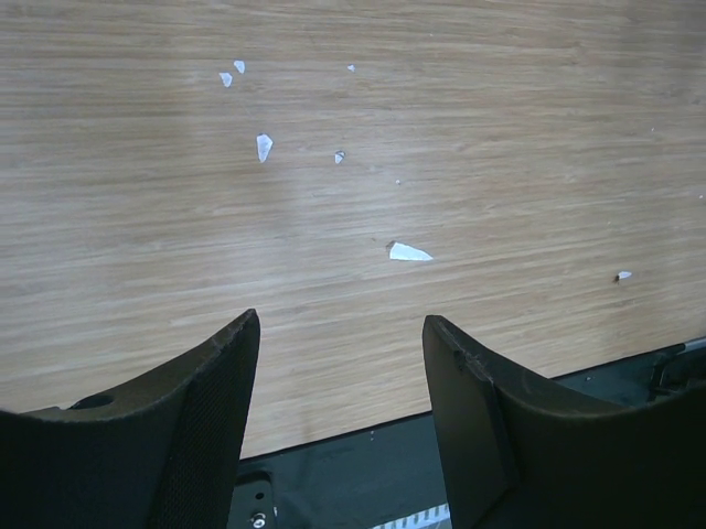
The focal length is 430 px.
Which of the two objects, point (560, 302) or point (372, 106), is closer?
point (372, 106)

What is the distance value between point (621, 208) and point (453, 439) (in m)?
0.35

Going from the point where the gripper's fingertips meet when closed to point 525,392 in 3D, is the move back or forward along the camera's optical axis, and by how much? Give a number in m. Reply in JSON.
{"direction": "back", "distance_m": 0.072}

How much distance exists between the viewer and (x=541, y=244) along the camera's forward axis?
352 millimetres

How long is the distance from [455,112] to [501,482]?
0.26 metres

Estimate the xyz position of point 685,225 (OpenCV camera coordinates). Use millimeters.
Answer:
(315, -40, 406)

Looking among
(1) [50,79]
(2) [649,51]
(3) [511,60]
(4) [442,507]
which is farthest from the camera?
(4) [442,507]

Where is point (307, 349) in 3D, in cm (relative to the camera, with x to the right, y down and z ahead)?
(-3.3, 5.9, 30.8)

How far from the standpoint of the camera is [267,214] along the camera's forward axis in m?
0.27

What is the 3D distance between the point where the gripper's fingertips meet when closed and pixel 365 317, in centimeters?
16.9

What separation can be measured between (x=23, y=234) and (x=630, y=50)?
42.3 centimetres

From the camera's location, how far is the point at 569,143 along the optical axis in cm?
33.1

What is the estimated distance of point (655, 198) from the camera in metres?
0.38

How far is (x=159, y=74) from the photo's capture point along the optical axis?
22.7 cm

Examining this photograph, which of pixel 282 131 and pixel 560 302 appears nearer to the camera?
pixel 282 131

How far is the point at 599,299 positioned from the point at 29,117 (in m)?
0.44

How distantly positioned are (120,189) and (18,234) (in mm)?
57

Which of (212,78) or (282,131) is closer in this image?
(212,78)

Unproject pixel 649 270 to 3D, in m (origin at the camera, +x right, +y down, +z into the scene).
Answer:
(0.281, 0.003, 0.408)

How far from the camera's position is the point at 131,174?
0.777 feet

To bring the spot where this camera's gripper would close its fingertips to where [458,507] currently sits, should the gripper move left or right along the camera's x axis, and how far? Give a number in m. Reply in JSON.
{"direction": "right", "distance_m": 0.029}

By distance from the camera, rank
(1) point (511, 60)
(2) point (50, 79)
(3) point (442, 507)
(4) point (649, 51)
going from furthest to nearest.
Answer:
(3) point (442, 507) > (4) point (649, 51) > (1) point (511, 60) > (2) point (50, 79)

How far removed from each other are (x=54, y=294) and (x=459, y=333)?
23.3cm

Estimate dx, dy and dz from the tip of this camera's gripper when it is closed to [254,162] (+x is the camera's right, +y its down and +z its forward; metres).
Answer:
(-0.056, -0.080, 0.108)

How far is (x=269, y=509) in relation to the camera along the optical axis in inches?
13.14

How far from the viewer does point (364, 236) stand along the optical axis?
0.972 ft

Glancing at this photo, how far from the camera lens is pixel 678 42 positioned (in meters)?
0.34
